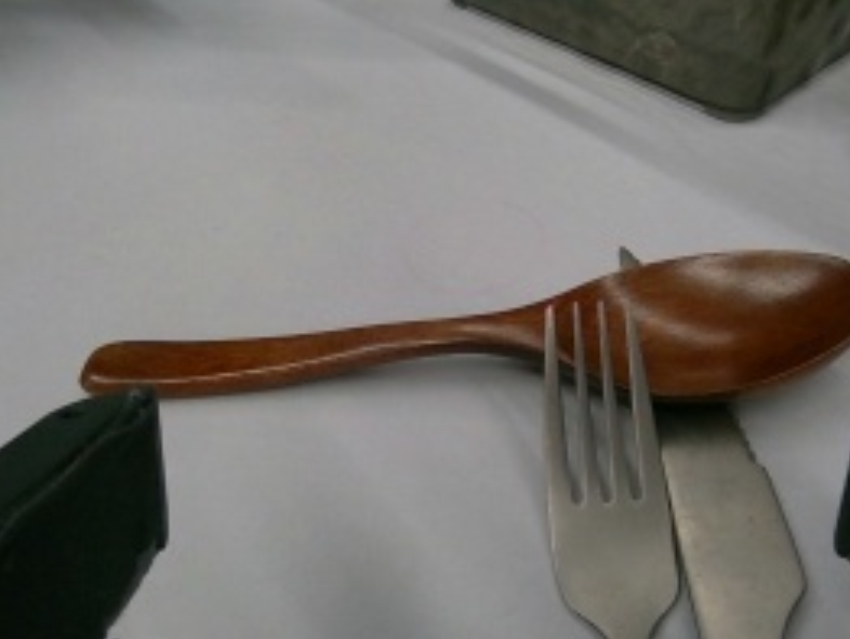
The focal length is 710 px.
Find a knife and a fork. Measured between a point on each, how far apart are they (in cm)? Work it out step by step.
Knife: at (741, 562), depth: about 13.1 cm
Fork: at (618, 575), depth: about 13.2 cm
Offset in the image plane: about 2.3 cm
Depth offset = 13.2 - 13.1 = 0.1 cm
Straight-line distance = sqrt(offset in the image plane^2 + depth offset^2) = sqrt(2.3^2 + 0.1^2) = 2.3 cm
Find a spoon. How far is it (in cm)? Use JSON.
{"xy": [744, 316], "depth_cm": 14.5}
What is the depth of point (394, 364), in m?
0.174
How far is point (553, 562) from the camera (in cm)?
13.7
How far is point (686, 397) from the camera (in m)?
0.146
